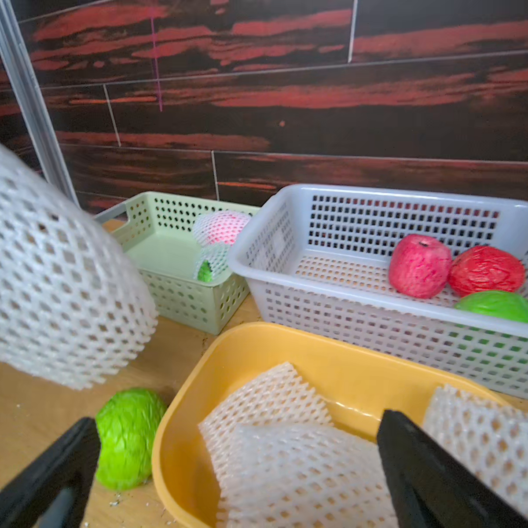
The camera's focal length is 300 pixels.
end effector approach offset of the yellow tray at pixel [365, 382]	13.9 centimetres
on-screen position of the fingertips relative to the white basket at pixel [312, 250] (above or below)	below
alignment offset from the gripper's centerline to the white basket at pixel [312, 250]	13.3 centimetres to the right, 12.5 centimetres down
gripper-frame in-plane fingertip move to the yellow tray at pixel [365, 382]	12.1 centimetres to the right, 13.0 centimetres down
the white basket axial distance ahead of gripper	40.7 centimetres
